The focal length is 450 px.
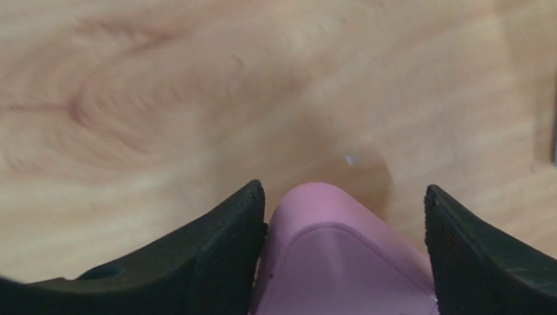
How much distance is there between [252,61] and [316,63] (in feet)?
0.077

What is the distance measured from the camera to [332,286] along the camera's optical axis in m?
0.123

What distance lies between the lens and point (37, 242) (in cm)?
17.7

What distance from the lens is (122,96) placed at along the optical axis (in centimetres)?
17.1

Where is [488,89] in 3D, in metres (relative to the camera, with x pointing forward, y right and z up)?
(0.166, 0.083, 0.027)

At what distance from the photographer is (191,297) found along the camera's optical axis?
0.083 metres

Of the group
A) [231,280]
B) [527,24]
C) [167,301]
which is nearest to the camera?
[167,301]

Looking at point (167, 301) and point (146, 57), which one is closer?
point (167, 301)

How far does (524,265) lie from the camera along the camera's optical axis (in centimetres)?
7.7

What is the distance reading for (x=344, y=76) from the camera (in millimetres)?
167

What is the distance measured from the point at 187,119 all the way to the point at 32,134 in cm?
5.4

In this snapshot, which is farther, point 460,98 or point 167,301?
point 460,98

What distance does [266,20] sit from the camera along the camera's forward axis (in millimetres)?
166

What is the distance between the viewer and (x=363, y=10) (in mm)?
164

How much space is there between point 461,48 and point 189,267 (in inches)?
5.25

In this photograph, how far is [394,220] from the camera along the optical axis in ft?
0.566

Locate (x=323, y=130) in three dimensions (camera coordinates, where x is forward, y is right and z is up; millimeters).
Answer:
(170, 18, 10)

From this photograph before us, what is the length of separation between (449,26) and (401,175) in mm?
61

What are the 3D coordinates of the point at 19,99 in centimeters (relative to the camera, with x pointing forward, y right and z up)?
(17.2, -9.0, 2.1)

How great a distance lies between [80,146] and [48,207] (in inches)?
0.97

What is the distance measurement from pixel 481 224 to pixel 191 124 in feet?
0.359

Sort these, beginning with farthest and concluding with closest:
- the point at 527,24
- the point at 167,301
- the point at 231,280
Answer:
the point at 527,24
the point at 231,280
the point at 167,301

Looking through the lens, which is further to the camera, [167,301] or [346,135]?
[346,135]
